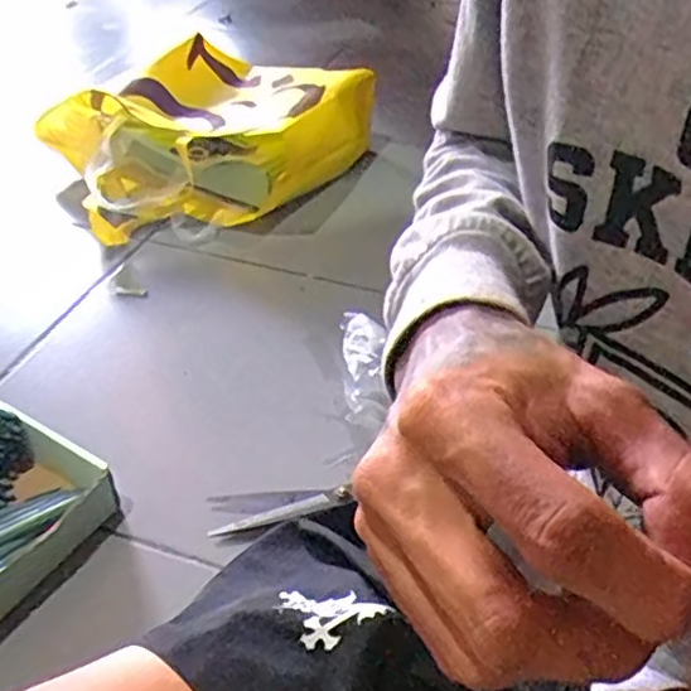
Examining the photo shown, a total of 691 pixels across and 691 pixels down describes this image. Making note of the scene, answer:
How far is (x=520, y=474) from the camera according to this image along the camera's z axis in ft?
0.555

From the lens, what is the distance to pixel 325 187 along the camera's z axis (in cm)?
98.7

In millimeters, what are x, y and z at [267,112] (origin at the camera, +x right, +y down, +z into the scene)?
(-108, -324, 1023)

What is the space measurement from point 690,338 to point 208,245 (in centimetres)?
70.8

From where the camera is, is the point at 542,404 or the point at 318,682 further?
the point at 318,682

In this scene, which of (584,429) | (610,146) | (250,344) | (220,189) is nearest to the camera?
(584,429)

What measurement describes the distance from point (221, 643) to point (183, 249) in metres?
0.593

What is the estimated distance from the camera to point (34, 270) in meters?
0.854

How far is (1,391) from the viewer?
28.65 inches

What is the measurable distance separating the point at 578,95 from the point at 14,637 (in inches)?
21.11

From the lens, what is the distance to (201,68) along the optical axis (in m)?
1.104

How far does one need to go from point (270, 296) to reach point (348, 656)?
573 millimetres

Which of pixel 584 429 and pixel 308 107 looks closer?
pixel 584 429

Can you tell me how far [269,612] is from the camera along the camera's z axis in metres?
0.384

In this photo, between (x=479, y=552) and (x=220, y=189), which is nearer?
(x=479, y=552)

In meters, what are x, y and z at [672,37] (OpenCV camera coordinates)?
(0.100, -0.095, 0.225)

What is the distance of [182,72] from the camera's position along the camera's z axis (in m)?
1.054

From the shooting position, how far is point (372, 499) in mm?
198

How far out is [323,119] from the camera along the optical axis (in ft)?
3.076

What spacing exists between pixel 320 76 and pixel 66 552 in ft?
2.371

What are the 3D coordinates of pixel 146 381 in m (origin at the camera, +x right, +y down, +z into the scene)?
(-0.210, 0.038, 0.776)

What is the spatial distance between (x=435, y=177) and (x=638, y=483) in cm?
23.5

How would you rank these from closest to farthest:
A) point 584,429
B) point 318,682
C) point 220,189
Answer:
point 584,429 → point 318,682 → point 220,189
